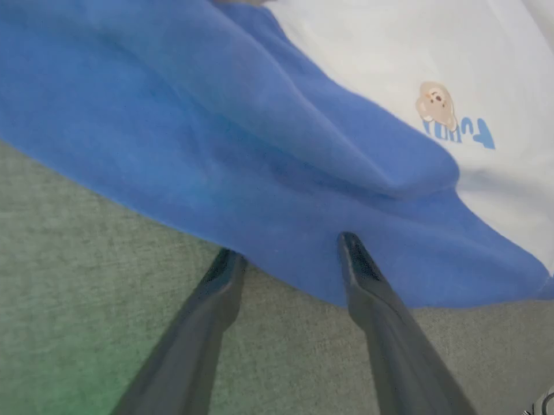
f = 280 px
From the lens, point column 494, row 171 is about 125 millimetres away.
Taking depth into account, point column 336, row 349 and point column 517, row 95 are 171 millimetres apart.
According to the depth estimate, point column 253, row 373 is 97 millimetres from the camera.
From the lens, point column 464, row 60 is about 137 millimetres away.
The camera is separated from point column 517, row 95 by 146 millimetres.
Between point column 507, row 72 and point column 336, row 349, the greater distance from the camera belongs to point column 507, row 72.
